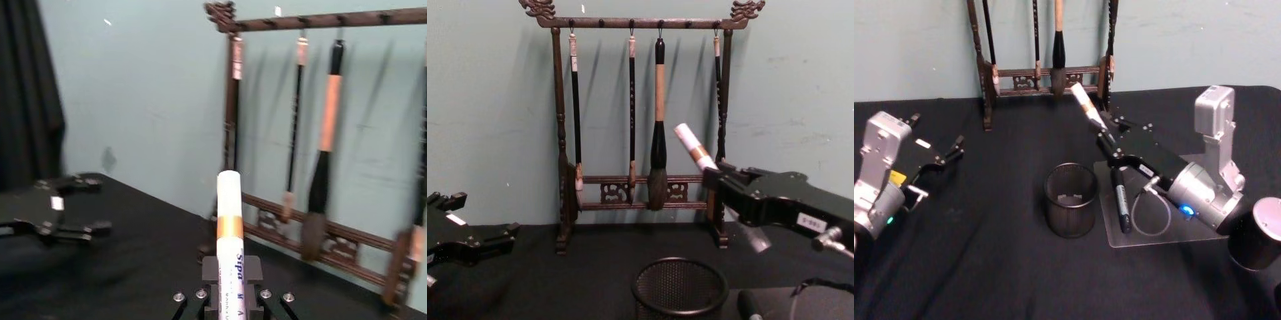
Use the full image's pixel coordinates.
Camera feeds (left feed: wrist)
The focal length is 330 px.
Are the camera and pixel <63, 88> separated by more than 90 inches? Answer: no
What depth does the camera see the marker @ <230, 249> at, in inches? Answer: The marker @ <230, 249> sits about 6.2 inches away.
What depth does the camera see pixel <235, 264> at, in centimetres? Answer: Looks like 15.4 centimetres.
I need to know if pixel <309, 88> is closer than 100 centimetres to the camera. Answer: yes
